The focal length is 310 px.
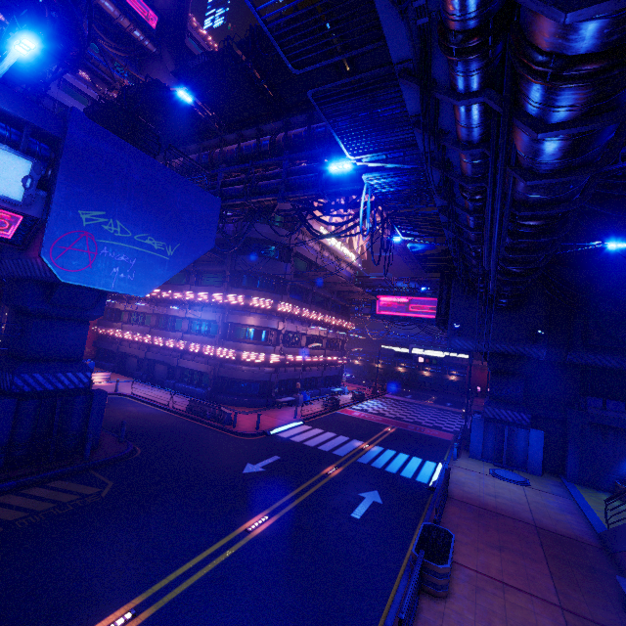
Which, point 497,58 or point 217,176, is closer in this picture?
point 497,58

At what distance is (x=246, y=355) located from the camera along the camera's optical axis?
26359 mm

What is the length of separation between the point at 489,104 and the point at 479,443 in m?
21.5

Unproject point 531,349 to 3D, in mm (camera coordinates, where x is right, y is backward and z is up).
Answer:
(14242, -20391, -2390)

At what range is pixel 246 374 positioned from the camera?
2689cm

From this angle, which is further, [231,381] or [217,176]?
[231,381]

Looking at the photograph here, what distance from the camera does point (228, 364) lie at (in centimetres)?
2725

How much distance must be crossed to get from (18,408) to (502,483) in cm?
2338

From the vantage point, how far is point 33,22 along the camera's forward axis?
16.8 m

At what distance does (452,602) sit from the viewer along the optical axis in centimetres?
845

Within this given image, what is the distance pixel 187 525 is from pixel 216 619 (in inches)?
148

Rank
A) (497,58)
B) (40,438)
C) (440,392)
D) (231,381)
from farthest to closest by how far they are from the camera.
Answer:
(440,392), (231,381), (40,438), (497,58)

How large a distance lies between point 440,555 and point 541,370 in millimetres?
17693

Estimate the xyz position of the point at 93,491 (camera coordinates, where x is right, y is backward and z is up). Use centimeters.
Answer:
(-820, -1169, -667)

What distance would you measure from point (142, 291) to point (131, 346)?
78.5 feet

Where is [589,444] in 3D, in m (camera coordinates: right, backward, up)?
(16.36, -18.53, -7.79)

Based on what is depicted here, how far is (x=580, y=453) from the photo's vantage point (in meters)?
18.7

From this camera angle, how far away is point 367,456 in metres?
19.4

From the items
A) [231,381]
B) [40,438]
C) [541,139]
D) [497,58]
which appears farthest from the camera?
[231,381]

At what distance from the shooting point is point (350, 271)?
41.6m

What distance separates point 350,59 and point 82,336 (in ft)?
58.0

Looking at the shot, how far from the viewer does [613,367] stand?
779 inches

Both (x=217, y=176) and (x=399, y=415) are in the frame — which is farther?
(x=399, y=415)
